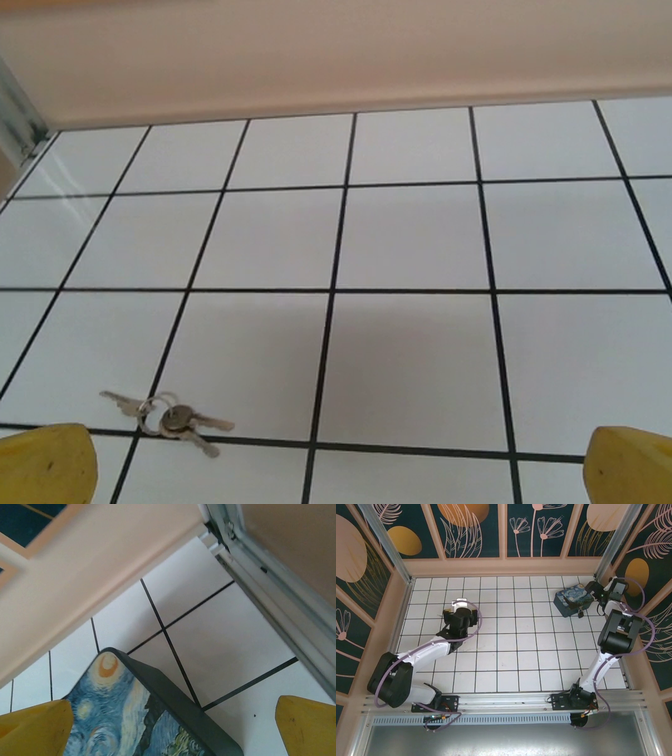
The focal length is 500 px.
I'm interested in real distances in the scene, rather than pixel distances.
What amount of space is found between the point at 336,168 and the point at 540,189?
0.155 meters

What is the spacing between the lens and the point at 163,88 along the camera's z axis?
19.61 inches

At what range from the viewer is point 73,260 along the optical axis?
0.371m

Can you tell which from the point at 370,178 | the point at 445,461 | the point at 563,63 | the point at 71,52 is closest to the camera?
the point at 445,461

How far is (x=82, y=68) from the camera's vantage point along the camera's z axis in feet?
1.609

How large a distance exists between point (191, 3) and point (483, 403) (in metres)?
0.398

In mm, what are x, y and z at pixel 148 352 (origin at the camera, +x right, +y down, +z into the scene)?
(-117, 63, 306)

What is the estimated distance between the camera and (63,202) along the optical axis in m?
0.422

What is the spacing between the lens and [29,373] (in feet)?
1.008

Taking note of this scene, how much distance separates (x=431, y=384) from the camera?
0.268 m

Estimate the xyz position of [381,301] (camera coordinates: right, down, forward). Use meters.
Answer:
(0.028, 0.031, 0.309)

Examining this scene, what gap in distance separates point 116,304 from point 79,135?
23.9cm

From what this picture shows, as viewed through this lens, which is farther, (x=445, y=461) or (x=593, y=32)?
(x=593, y=32)

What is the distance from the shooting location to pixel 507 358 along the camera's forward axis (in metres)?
0.272

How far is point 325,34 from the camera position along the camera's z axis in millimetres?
440

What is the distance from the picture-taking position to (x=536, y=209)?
0.343m

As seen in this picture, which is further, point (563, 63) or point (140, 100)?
point (140, 100)

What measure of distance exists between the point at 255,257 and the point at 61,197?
20.5 centimetres

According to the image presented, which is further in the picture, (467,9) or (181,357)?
(467,9)

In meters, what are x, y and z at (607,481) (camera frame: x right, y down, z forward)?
(0.048, 0.041, 0.087)

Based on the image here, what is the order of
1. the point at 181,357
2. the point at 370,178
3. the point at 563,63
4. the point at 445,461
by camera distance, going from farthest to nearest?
1. the point at 563,63
2. the point at 370,178
3. the point at 181,357
4. the point at 445,461

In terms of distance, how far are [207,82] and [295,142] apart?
0.419 ft

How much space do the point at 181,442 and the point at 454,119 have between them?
32.5 centimetres
